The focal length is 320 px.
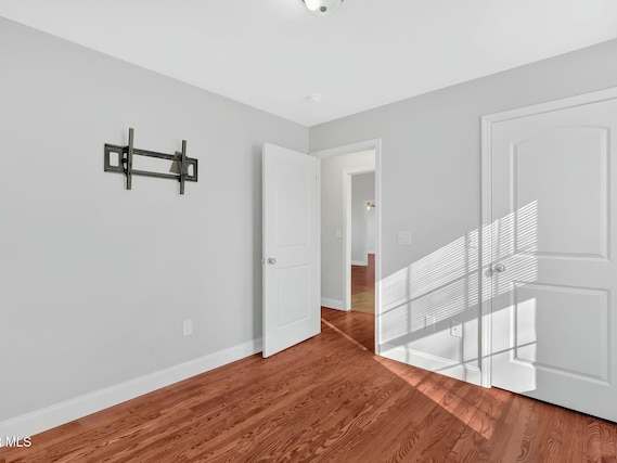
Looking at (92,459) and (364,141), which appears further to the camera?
(364,141)

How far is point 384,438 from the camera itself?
1.91 m

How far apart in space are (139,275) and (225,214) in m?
0.90

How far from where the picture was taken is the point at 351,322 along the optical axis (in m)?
4.21

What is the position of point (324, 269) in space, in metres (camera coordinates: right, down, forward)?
(0.26, 0.59, 4.97)

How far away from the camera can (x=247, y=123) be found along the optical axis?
126 inches

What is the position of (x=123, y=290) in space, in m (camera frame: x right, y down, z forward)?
(-1.33, 0.42, 2.39)

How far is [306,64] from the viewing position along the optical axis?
2.38 m

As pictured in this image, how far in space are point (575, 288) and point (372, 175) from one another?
8565mm

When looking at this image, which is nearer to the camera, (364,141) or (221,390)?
(221,390)

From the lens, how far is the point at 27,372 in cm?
200

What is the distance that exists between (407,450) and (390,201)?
197 cm

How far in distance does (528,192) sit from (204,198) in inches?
101

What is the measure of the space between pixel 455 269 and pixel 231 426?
2.02 meters

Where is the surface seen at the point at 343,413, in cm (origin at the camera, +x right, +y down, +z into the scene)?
(24, 123, 217)

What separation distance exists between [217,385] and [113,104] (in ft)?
7.35

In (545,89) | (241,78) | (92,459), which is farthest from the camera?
(241,78)

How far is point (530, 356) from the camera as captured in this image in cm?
228

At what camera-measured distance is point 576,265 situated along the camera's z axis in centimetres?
210

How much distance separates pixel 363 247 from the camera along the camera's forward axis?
10.5 m

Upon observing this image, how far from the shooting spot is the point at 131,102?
2.43 meters

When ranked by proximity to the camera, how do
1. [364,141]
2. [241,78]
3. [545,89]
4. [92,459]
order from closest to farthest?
1. [92,459]
2. [545,89]
3. [241,78]
4. [364,141]

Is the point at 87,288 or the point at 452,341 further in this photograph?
the point at 452,341
